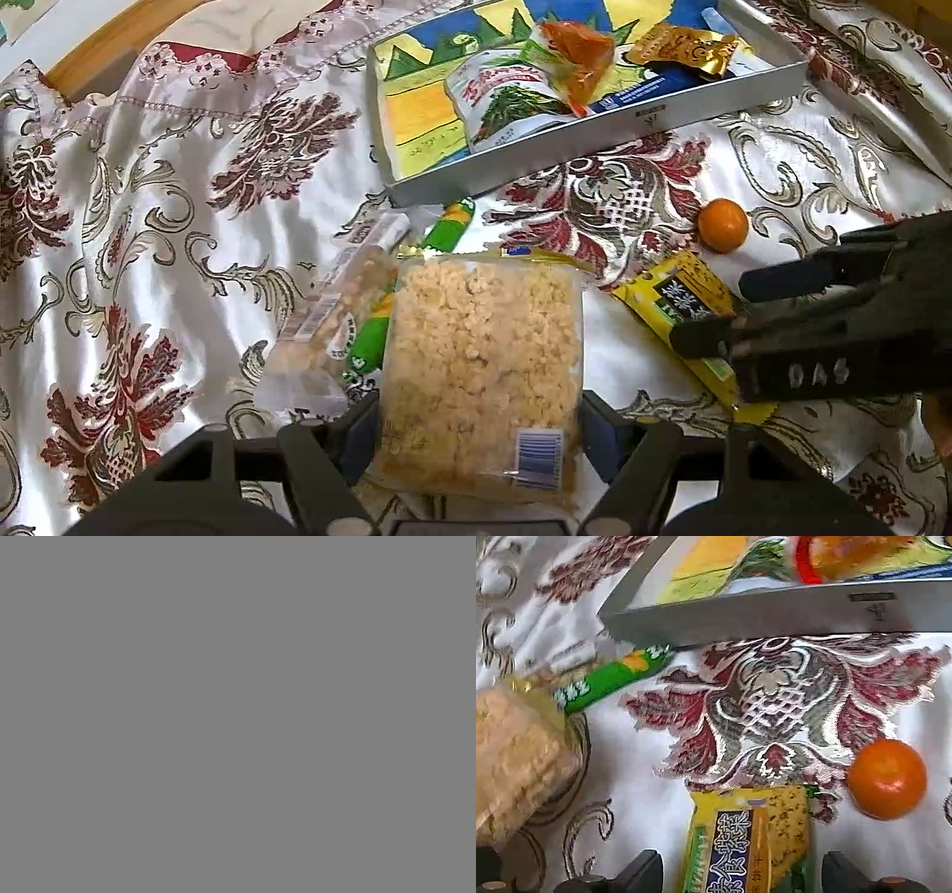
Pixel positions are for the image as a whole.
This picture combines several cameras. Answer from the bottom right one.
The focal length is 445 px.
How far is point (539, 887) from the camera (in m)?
0.197
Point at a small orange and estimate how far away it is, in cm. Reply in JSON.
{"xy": [887, 781], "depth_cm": 17.4}
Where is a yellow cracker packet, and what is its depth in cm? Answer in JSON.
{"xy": [746, 886], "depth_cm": 13.5}
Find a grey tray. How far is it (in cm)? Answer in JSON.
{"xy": [885, 616], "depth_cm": 21.3}
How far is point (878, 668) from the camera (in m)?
0.208
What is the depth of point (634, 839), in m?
0.203
